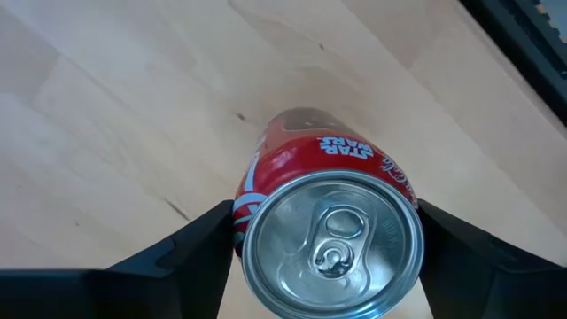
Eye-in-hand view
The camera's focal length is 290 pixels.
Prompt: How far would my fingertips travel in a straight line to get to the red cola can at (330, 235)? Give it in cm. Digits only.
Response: 2.4

